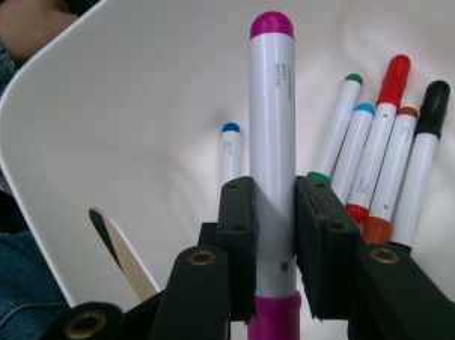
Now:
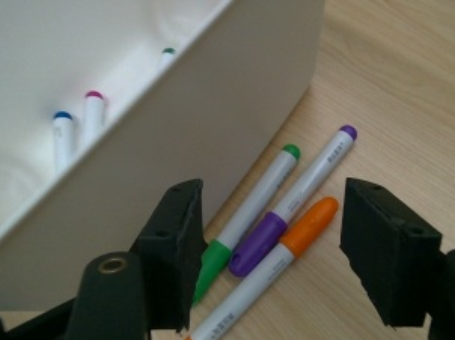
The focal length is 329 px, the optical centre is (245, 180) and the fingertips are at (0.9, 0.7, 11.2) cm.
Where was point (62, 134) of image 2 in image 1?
[232, 151]
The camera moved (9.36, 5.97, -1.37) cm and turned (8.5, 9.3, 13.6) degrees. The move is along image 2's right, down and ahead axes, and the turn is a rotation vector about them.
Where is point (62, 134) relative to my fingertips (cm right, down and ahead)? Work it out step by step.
In image 1: (232, 151)
Lens distortion: small
Corrected for the turn = (232, 151) rotated by (-8.5, -9.3, -13.6) degrees = (177, 210)
Shift in x = 177 - 62 = 115 px
Pixels from centre = 177 - 245 = -68 px
Depth = (focal length · move right - pixels from centre · move ahead) / shift = (329 · 9.36 - (-68) · (-1.37)) / 115 = (3079.44 - 93.16) / 115 = 2986.28 / 115 = 26.0 cm
Right of the camera = (x - centre x) · depth / focal length = (62 - 245) · 26.0 / 329 = -14.5 cm
Down from the camera = (y - centre y) · depth / focal length = (134 - 180) · 26.0 / 329 = -3.6 cm
From the fingertips = (right, down, depth) - fingertips = (-14.5, -3.6, 26.0) - (0.9, 0.7, 11.2) = (-15.4, -4.3, 14.8) cm
Between the fingers? no
